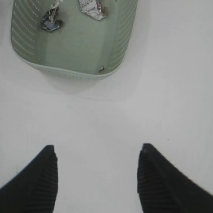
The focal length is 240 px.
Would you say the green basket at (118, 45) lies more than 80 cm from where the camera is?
No

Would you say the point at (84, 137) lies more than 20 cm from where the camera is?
Yes

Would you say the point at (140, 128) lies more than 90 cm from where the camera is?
No

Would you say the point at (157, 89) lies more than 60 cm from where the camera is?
No

